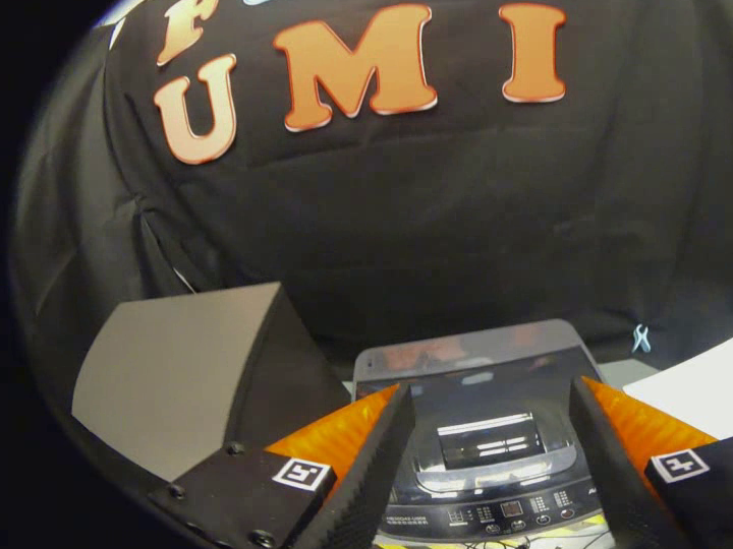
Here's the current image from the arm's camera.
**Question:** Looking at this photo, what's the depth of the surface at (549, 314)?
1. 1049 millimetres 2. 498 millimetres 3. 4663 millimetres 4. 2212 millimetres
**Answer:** 1.

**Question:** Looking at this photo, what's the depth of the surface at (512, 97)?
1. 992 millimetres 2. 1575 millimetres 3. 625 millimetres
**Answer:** 3.

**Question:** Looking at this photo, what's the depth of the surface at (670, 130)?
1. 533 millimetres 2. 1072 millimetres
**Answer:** 1.

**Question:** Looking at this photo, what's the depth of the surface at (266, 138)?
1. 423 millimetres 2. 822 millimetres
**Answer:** 2.

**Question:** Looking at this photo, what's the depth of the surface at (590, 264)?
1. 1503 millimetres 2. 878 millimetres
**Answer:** 2.

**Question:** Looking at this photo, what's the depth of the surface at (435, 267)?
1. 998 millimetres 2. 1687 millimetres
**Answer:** 1.

